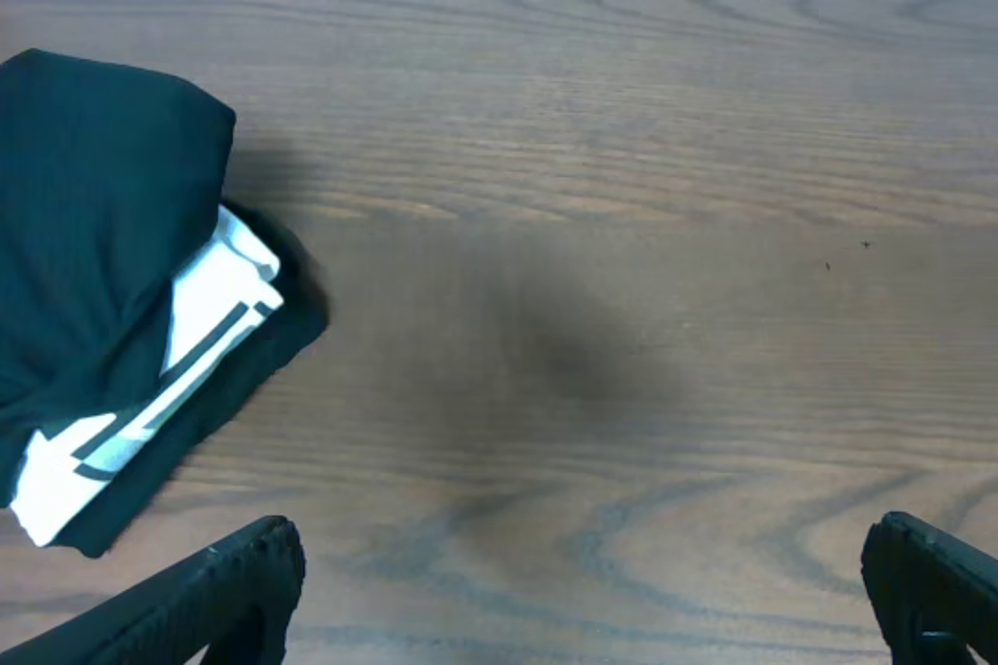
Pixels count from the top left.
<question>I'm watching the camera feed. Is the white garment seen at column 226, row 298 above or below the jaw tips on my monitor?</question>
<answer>above</answer>
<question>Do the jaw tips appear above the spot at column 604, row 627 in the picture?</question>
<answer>yes</answer>
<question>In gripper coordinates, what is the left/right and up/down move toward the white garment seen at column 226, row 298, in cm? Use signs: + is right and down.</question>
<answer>[-16.9, 3.6]</answer>
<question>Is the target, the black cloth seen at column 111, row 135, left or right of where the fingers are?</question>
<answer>left</answer>
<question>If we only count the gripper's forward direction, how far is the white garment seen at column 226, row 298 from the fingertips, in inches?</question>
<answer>7.3</answer>
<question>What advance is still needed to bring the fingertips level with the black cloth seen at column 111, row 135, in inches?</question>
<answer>7.9</answer>
